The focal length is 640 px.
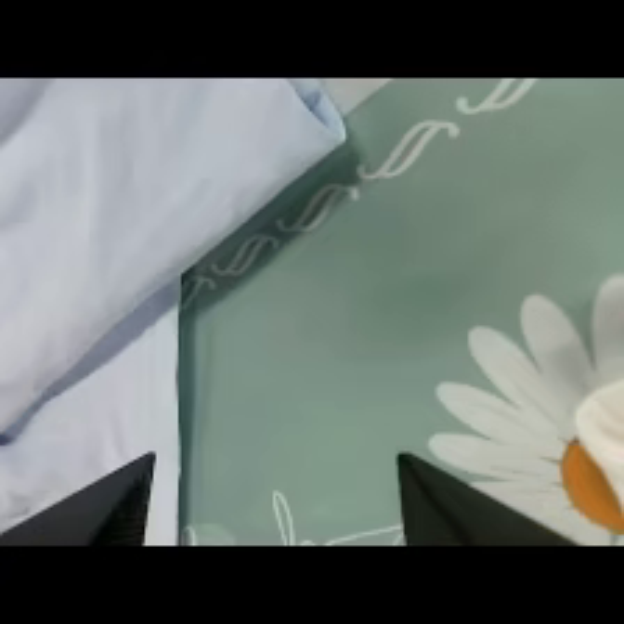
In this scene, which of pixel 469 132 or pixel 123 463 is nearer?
pixel 469 132

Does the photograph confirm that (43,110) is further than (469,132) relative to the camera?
Yes

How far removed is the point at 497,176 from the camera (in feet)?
0.595

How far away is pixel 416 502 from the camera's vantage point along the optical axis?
178 mm

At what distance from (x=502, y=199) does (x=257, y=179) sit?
0.083 metres

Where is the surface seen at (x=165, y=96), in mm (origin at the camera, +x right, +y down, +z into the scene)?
(-38, -90, 229)

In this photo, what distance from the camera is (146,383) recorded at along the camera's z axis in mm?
295

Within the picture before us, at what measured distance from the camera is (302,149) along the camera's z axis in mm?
208

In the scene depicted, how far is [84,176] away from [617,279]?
0.201m

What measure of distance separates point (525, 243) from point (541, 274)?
0.033 feet

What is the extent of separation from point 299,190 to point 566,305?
0.092m

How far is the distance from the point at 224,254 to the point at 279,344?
0.132 feet

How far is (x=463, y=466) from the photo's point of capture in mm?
225

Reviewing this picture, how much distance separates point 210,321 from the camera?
0.857 ft

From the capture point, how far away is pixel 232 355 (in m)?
0.262

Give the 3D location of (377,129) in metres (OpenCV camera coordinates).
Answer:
(0.032, -0.066, 0.194)

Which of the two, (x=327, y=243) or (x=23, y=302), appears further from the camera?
(x=23, y=302)

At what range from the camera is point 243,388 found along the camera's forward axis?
266mm

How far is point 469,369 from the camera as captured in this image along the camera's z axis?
20.9 centimetres

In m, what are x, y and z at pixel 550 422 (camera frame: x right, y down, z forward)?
(0.088, 0.024, 0.201)

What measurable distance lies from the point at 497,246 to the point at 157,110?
0.426 ft
